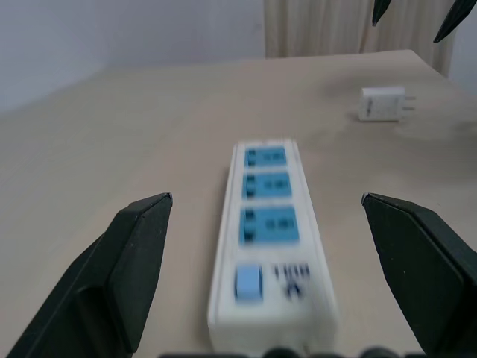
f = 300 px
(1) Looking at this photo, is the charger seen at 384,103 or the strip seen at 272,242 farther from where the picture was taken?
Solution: the charger
